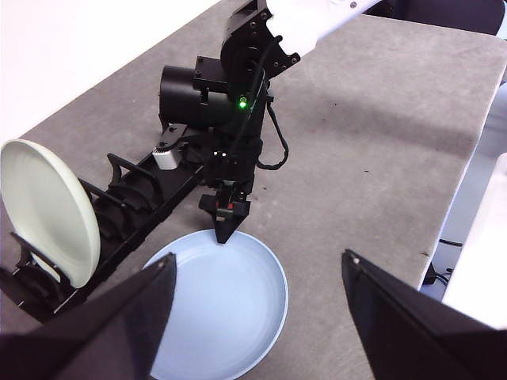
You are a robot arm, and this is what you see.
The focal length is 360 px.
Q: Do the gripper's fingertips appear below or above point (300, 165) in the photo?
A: below
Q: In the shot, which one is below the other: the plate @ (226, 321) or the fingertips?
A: the plate @ (226, 321)
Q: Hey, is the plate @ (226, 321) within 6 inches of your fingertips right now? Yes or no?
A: no
